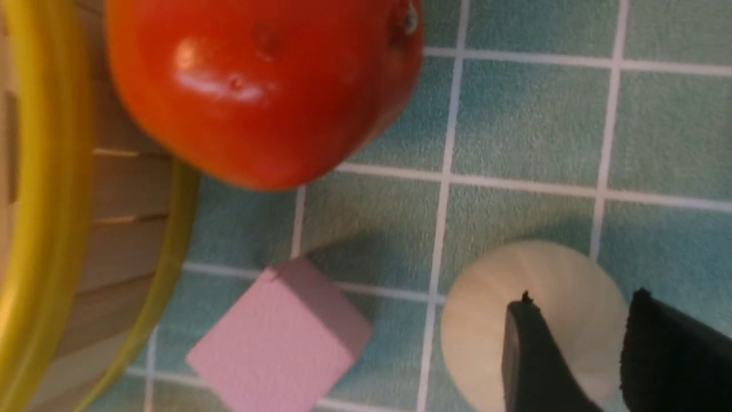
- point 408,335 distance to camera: 6.8 inches
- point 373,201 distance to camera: 6.8 inches
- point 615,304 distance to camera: 5.5 inches
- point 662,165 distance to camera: 6.3 inches
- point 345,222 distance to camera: 6.9 inches
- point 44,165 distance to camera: 4.7 inches
